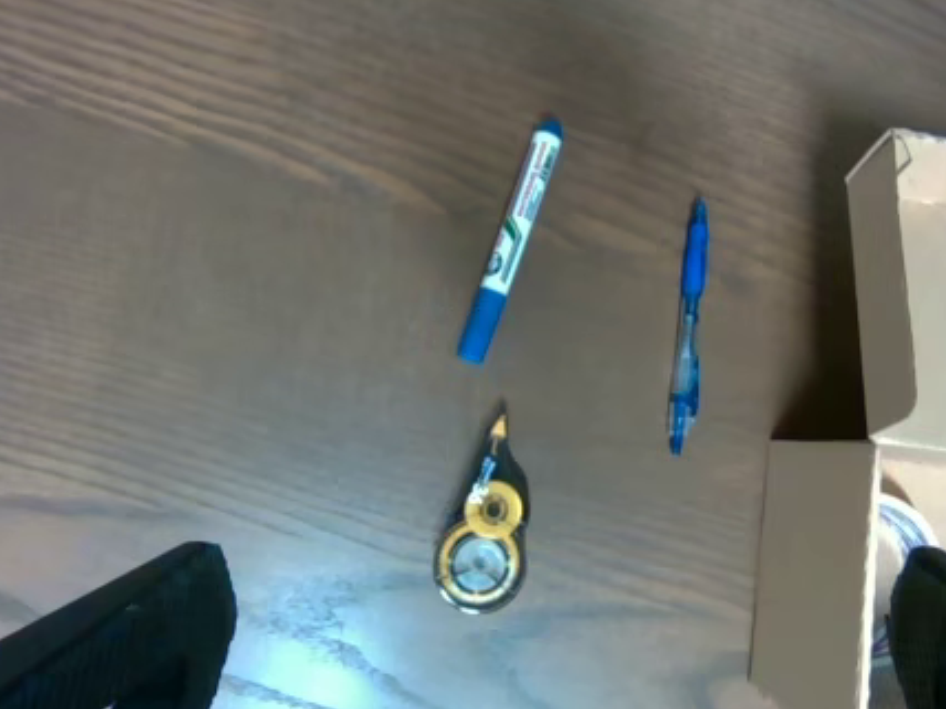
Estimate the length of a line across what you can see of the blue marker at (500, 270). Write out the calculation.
Physical span ~ 14.2 cm
Opposite edges: (469, 360), (554, 118)
Span in pixels = sqrt((554 - 469)**2 + (360 - 118)**2) = 256 px
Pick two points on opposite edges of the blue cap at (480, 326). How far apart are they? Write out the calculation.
Physical span ~ 3.9 cm
Opposite edges: (467, 362), (494, 291)
Span in pixels = sqrt((494 - 467)**2 + (362 - 291)**2) = 76 px
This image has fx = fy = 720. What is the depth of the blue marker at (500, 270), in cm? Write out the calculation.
Distance = focal length * physical span / span in pixels = 720 * 14.2 / 256 = 39.9 cm
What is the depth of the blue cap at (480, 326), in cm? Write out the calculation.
Distance = focal length * physical span / span in pixels = 720 * 3.9 / 76 = 36.9 cm
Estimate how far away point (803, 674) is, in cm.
33.3
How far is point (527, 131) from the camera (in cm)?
40.4
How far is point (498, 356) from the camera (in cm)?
38.5
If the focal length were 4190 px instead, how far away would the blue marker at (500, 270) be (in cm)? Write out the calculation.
Distance = focal length * physical span / span in pixels = 4190 * 14.2 / 256 = 232.4 cm
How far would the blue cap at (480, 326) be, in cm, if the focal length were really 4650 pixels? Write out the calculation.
Distance = focal length * physical span / span in pixels = 4650 * 3.9 / 76 = 238.6 cm
